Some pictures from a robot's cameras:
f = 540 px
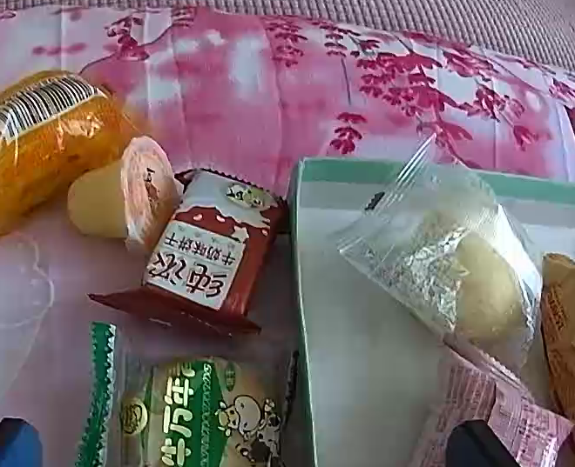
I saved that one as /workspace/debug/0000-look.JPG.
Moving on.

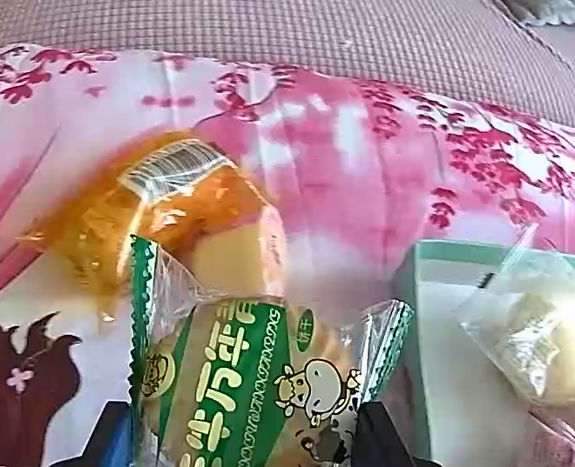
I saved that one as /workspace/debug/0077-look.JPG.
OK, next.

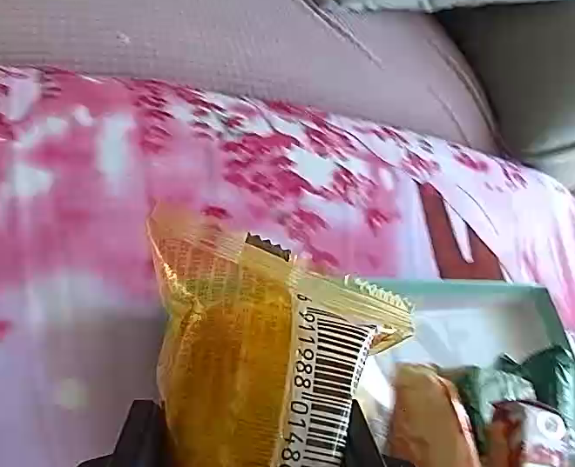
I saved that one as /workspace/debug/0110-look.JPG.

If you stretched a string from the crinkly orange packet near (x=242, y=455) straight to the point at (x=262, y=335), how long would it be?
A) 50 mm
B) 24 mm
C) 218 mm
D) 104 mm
B) 24 mm
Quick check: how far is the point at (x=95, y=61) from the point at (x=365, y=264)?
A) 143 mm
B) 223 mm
B) 223 mm
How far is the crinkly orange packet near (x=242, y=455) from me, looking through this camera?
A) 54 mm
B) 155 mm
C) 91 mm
C) 91 mm
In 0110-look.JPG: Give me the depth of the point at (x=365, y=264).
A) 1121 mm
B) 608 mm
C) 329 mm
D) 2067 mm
C) 329 mm
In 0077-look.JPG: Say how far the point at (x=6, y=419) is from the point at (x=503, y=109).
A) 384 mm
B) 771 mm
A) 384 mm
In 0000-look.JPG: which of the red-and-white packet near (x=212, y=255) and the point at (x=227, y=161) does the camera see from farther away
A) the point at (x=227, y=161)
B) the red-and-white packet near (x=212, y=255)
A) the point at (x=227, y=161)
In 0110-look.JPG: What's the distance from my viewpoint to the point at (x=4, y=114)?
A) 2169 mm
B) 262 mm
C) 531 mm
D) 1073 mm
B) 262 mm
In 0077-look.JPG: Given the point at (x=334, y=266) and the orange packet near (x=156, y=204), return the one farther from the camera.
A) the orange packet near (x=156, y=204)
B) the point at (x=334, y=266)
B) the point at (x=334, y=266)
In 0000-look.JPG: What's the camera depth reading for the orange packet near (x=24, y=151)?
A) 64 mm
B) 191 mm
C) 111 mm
B) 191 mm
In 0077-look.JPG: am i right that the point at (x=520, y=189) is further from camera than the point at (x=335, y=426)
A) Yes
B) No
A) Yes
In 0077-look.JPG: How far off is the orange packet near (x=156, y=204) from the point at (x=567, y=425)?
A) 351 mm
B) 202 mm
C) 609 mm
B) 202 mm
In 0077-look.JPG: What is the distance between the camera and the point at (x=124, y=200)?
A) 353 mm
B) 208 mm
B) 208 mm
